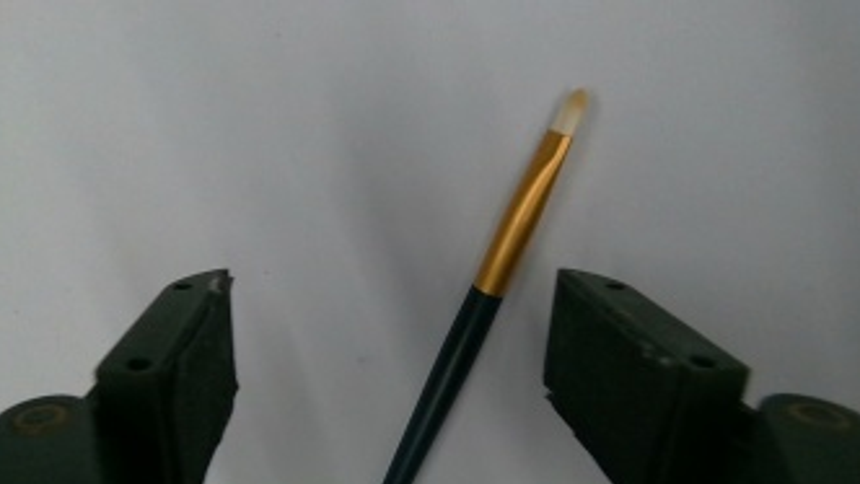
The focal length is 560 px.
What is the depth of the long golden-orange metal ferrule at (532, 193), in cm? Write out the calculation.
True span ≈ 3.5 cm
Edges: (485, 293), (559, 136)
Apparent span = √((559 - 485)² + (293 - 136)²) = 174 px
Distance from the camera = focal length × true span / apparent span = 560 × 3.5 / 174 = 11.3 cm
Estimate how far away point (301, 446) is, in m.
0.155
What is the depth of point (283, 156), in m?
0.131
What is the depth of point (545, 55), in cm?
11.0
